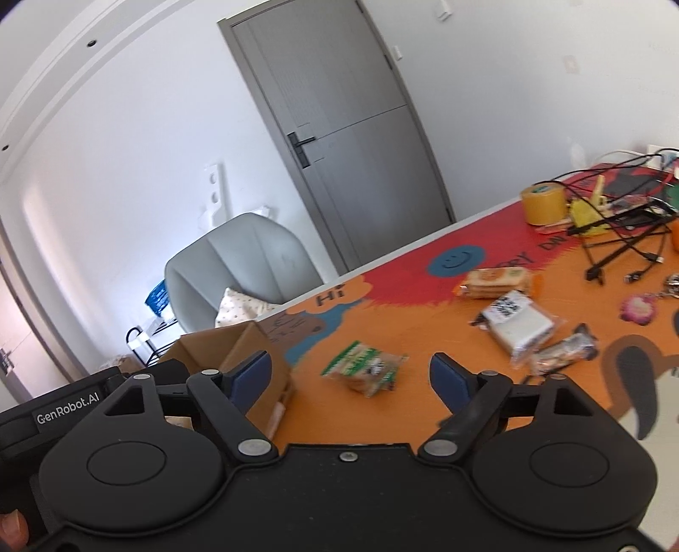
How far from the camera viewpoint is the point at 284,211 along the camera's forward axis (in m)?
1.91

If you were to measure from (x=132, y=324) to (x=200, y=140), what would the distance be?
58.81 inches

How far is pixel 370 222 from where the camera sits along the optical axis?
6.575 ft

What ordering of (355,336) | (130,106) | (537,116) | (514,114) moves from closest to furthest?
(355,336) → (537,116) → (514,114) → (130,106)

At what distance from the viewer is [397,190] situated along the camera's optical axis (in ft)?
6.39

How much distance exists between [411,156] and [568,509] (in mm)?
2047

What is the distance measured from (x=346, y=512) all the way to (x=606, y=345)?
0.29 meters

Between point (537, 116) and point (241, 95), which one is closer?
point (537, 116)

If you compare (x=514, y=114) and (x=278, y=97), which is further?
(x=278, y=97)

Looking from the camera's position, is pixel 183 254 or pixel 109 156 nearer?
pixel 183 254

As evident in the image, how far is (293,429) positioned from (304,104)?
1837 mm

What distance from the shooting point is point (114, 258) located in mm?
1852

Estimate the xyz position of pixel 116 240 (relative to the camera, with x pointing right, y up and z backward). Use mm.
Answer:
(-1654, 280, -1808)

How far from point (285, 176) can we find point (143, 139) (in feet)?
3.33

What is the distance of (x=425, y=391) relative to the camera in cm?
28.4

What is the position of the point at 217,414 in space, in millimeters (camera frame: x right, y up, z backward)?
(-31, -32, -67)

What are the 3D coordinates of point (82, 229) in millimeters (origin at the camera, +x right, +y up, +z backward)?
(-1977, 379, -1727)

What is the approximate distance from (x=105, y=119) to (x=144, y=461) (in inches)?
95.87

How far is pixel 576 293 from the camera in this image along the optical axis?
28.7cm

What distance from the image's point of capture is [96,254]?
1819 mm

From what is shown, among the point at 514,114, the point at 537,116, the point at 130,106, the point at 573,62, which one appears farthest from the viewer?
the point at 130,106

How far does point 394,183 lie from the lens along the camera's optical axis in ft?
6.32

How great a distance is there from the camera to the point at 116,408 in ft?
0.21
